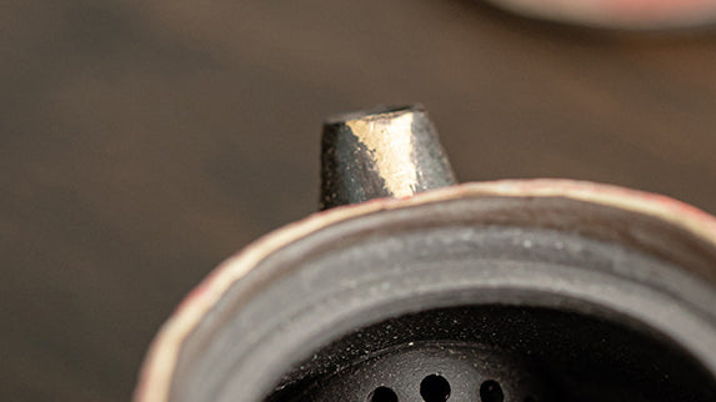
Compute the depth of the teapot opening at [487, 342] in camera coordinates. 19.2 cm
how far away is the teapot spout at [381, 156] from the camera in this shot 19.9 cm
camera to point [669, 291] distance pls 17.2 cm
Estimate depth: point [386, 292]. 17.8 cm
Distance of point [444, 286] from the lens? 17.8 cm
Range to point [487, 361]? 19.3 cm
